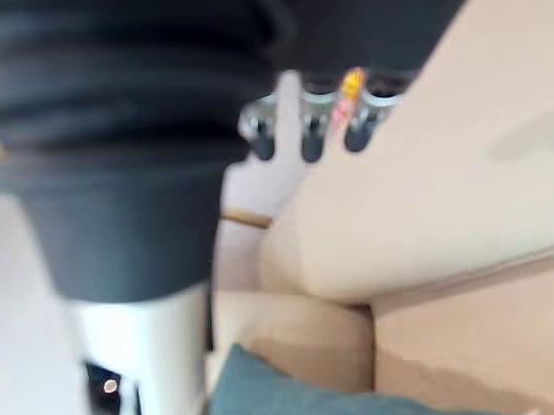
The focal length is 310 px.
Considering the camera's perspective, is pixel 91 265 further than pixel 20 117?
Yes

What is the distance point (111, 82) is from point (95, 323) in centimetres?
6.5

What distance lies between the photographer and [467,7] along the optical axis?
240 mm

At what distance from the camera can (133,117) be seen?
0.05m

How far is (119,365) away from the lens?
0.09m

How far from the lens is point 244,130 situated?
123 millimetres

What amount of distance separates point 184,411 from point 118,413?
0.83 inches

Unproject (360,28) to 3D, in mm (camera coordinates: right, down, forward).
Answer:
(19, -41, 74)

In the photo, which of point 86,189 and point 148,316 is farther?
point 148,316

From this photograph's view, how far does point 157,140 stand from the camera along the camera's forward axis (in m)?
0.05

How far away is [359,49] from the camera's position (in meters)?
0.08

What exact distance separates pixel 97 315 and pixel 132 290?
0.01 m

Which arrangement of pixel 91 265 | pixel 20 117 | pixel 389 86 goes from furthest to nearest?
pixel 389 86 > pixel 91 265 > pixel 20 117

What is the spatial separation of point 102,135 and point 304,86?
3.13 inches

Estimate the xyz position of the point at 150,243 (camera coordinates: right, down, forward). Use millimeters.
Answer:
(-31, 9, 73)

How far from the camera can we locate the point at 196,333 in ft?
0.31

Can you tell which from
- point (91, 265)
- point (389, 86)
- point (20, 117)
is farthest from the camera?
point (389, 86)

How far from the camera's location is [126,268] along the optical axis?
0.07 meters

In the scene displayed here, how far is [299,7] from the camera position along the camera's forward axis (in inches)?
2.52

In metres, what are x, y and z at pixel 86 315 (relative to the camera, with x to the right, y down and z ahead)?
(-0.051, 0.029, 0.078)

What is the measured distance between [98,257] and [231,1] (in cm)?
6.2
